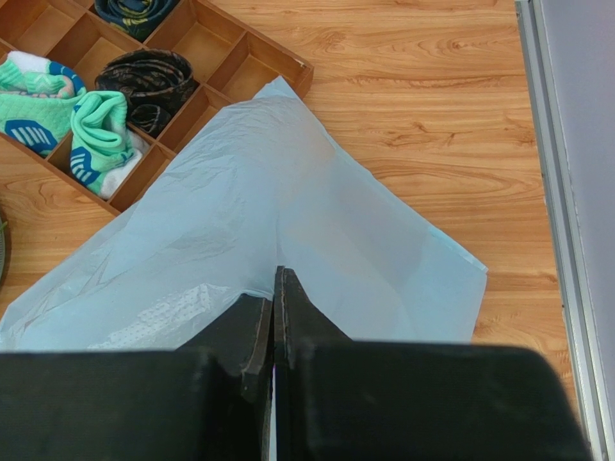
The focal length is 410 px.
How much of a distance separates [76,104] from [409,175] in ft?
1.20

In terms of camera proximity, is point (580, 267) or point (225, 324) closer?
point (225, 324)

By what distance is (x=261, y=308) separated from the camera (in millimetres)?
105

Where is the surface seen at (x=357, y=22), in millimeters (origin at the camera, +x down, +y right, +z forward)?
(-266, 62, 531)

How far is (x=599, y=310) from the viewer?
0.52m

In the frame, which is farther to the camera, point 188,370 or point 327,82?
point 327,82

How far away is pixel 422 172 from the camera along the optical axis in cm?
49.8

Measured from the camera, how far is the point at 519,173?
0.51 meters

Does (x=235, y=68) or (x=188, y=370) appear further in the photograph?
(x=235, y=68)

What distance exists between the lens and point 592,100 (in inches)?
20.67

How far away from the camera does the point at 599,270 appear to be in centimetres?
51.9

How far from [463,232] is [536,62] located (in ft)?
0.88

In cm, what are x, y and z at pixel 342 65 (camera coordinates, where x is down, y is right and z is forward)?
(-20.5, 4.2, 51.7)

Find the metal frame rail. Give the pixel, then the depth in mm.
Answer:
[557, 212], 529 mm

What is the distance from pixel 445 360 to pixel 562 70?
667 mm

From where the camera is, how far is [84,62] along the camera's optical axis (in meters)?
0.48

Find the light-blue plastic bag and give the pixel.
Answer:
[254,230]

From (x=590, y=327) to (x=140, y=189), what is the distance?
547mm

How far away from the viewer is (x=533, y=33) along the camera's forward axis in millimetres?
583
